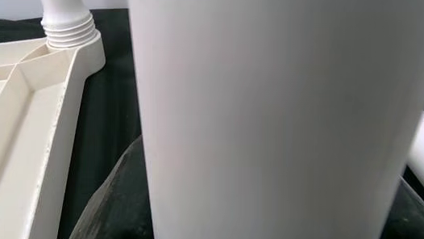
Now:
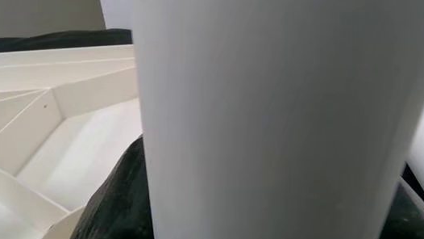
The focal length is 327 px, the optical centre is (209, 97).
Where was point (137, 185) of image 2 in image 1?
on the gripper
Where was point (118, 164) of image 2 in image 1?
on the gripper
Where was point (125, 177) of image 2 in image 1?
on the gripper
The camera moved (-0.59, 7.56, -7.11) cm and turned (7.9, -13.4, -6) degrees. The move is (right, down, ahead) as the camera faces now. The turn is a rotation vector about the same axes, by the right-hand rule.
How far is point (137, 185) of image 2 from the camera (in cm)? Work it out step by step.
Match in image 1: it moves with the camera, so can't triangulate
Estimated depth ~ 6.4 cm
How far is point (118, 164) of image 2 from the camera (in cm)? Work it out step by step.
Match in image 1: it moves with the camera, so can't triangulate
Estimated depth ~ 7.0 cm
